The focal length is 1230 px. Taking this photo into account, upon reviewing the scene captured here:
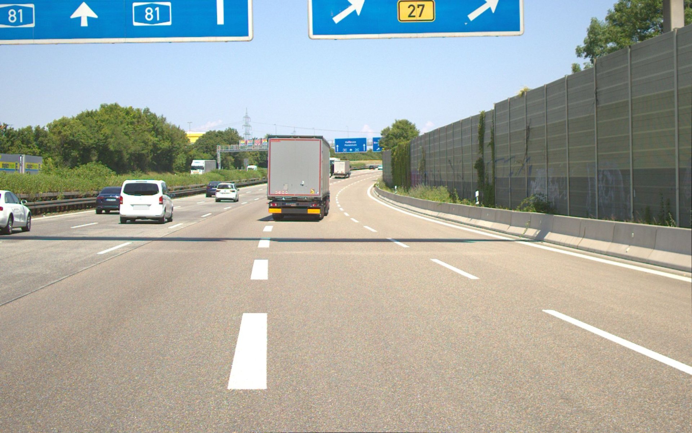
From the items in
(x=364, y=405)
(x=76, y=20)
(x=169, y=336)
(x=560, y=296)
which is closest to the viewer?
(x=364, y=405)

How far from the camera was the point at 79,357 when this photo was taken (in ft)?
36.7

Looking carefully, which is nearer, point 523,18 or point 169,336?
point 169,336

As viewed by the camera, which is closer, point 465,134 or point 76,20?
point 76,20

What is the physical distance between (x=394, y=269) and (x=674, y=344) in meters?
11.8

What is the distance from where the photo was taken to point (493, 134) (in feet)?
208

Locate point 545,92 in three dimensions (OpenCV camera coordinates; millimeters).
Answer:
(8176, -4811, 50079)

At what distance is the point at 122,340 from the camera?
12.4 m

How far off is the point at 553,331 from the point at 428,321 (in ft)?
5.22

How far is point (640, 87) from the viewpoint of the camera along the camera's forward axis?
35.8m

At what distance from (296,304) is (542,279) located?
665cm

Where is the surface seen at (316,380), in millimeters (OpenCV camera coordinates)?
(-218, 1355, 10026)

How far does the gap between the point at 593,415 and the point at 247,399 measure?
97.9 inches

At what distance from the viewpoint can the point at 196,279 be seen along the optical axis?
20872 mm

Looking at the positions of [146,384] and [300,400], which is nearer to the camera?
[300,400]

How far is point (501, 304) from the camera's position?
17.0 meters

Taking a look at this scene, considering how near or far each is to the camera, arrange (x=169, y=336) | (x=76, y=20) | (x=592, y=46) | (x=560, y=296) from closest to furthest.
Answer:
1. (x=169, y=336)
2. (x=560, y=296)
3. (x=76, y=20)
4. (x=592, y=46)

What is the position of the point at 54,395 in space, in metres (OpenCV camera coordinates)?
(-2.15, 1.35, 9.18)

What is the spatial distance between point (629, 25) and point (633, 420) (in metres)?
66.4

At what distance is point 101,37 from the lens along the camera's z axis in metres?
34.0

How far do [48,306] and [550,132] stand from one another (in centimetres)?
3556

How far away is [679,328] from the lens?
14.1 meters

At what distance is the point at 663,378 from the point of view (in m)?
10.3
